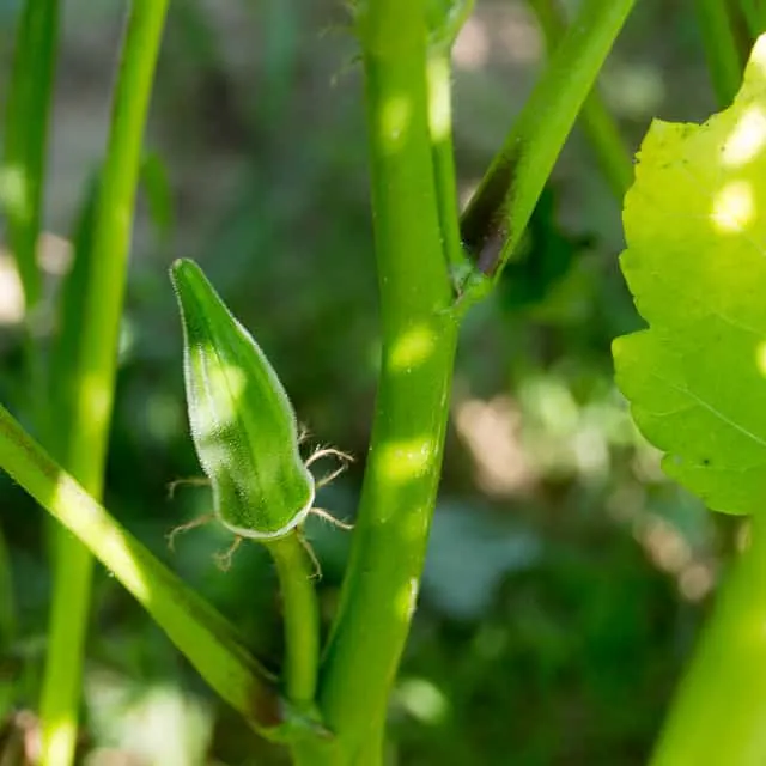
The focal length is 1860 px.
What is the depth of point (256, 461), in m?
0.342
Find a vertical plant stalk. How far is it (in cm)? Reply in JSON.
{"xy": [443, 147], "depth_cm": 34.7}
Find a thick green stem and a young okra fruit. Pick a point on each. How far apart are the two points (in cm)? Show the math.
Thick green stem: at (298, 619), depth: about 35.2 cm
Young okra fruit: at (242, 418), depth: about 34.2 cm
Difference in the image plane: about 4.0 cm
Depth difference = 35.2 - 34.2 = 1.0 cm
Total distance = sqrt(difference in the image plane^2 + depth difference^2) = sqrt(4.0^2 + 1.0^2) = 4.1 cm
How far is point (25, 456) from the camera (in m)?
0.338
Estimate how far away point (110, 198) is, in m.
0.384
